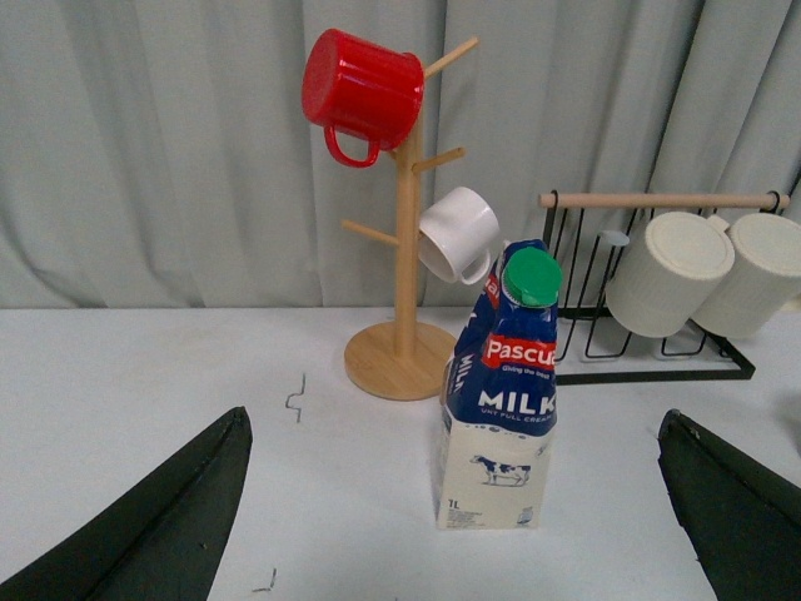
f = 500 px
Determine the left-right offset of the cup at pixel (459, 228) from the fingertips. Give it in m. Round it. Leave out the unit. Use signs: + is left.
-0.05

To center the gripper on the small white mug at pixel (671, 268), go left or right?
right

I need the approach-axis distance from the fingertips to the cup at pixel (459, 228). Give it in m. Round it. Leave out the unit.
0.35

From the tips of the fingers, how far forward along the approach axis is the small white mug at pixel (671, 268) in m? Round it. Leave out the unit.
0.29

